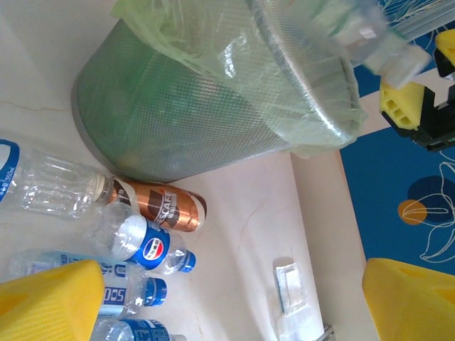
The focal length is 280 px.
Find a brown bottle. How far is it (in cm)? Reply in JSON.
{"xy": [178, 209], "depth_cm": 37.1}
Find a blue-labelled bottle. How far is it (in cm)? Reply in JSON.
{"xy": [126, 237], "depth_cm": 30.4}
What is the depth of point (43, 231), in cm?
29.3
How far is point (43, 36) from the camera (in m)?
0.35
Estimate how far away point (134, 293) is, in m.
0.30
